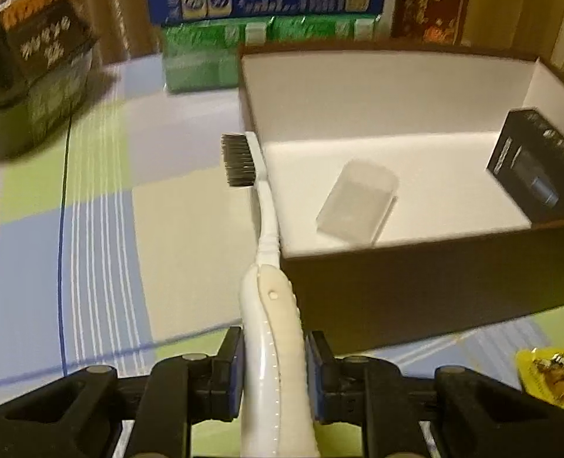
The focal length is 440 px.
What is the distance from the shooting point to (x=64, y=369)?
0.287 meters

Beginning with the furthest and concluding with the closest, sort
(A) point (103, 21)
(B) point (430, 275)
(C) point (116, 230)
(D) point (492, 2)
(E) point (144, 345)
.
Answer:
(A) point (103, 21), (D) point (492, 2), (C) point (116, 230), (E) point (144, 345), (B) point (430, 275)

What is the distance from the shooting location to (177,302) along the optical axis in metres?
0.332

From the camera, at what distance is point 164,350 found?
0.304 metres

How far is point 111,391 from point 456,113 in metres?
0.472

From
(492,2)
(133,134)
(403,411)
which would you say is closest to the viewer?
(403,411)

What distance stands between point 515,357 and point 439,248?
156 mm

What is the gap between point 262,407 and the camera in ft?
0.379

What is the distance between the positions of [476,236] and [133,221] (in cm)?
29.2

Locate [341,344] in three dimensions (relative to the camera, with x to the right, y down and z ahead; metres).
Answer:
(0.041, 0.079, 0.291)

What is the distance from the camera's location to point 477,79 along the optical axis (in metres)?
0.427

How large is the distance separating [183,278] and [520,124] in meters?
0.346

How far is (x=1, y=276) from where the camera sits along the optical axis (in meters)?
0.338

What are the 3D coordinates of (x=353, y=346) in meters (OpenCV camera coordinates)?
(0.050, 0.082, 0.296)

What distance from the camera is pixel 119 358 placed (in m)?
0.298

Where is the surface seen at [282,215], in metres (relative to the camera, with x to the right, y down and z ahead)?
(0.000, -0.012, 0.393)

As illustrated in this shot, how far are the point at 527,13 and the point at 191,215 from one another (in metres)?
0.917

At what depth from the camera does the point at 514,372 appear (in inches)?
11.56

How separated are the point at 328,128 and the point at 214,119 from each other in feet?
0.444

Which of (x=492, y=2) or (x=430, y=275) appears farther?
(x=492, y=2)

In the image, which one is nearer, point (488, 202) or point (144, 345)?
point (144, 345)

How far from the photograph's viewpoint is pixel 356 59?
0.396 metres

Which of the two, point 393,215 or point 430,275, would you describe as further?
point 393,215
